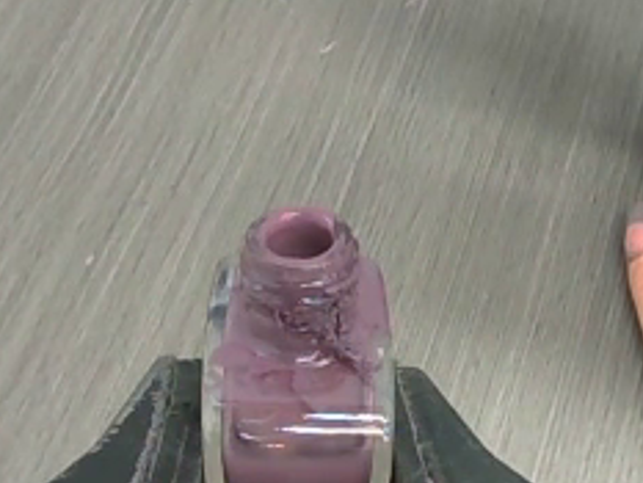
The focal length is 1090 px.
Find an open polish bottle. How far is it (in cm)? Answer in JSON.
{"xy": [299, 467], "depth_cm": 10.8}
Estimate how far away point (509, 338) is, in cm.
41.5
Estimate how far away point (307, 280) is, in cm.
11.1
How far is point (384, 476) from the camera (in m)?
0.111
